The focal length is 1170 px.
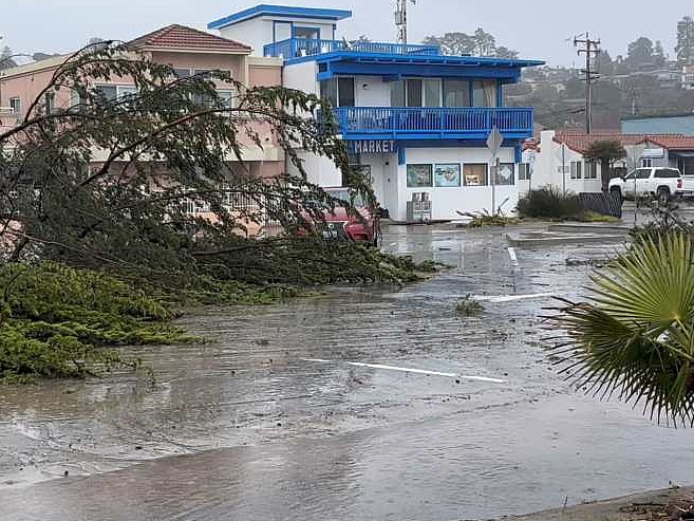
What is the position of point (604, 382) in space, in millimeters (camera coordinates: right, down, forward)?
(1398, 659, 6370)

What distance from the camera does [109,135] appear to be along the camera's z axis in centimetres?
1628

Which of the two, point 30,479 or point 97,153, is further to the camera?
point 97,153

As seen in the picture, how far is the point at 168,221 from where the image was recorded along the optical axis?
17.1 meters

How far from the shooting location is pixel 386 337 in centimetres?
1345

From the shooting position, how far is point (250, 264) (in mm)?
17731

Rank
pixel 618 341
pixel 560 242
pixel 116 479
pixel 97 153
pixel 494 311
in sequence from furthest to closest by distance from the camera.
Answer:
pixel 560 242, pixel 97 153, pixel 494 311, pixel 116 479, pixel 618 341

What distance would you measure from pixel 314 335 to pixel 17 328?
11.5 ft

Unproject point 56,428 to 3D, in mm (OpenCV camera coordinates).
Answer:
(-2226, 1287, 8933)

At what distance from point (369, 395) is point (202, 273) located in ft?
24.3

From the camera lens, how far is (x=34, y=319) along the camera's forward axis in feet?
41.1

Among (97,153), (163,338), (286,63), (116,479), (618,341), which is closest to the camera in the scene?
(618,341)

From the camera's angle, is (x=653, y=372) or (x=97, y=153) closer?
(x=653, y=372)

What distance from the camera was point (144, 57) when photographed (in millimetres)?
17610

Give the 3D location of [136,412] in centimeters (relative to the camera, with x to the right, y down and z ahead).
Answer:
(-171, 124, 949)

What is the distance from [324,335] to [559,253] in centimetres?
1456

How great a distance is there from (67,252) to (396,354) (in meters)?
5.19

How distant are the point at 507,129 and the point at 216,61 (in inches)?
480

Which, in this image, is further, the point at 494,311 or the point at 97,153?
the point at 97,153

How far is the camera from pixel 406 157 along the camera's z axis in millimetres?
45347

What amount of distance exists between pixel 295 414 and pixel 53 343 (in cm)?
319

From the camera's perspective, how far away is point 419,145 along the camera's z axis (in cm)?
4576

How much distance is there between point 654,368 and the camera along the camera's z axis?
6.23 m
